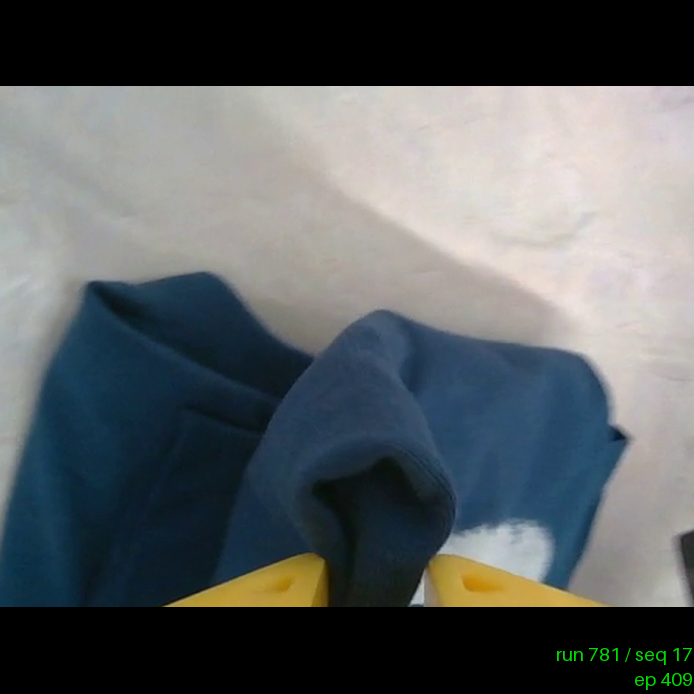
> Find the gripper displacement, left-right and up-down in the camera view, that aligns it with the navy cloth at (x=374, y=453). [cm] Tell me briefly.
Move 0.0 cm to the left and 1.9 cm up.
